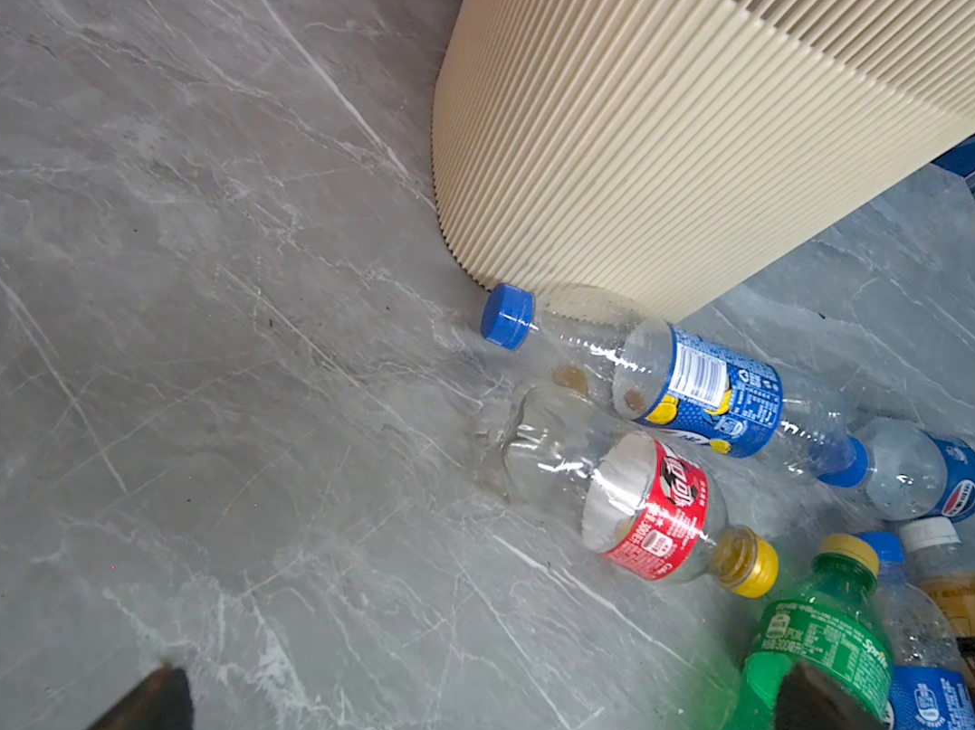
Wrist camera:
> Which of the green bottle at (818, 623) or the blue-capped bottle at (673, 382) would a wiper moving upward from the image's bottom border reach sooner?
the green bottle
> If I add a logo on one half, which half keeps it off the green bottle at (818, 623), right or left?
left
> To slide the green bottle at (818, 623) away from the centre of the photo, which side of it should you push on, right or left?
left
